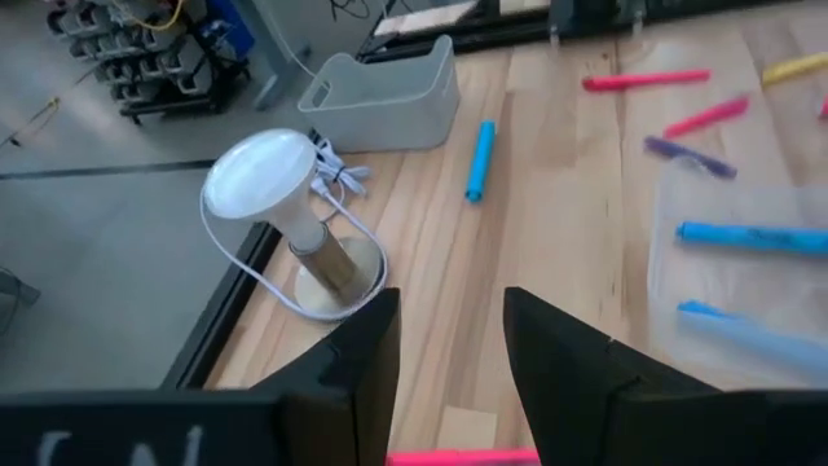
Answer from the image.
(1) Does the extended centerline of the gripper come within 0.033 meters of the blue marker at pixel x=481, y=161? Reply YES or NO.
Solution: NO.
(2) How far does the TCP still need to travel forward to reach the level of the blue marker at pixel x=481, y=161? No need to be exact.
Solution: 38 centimeters.
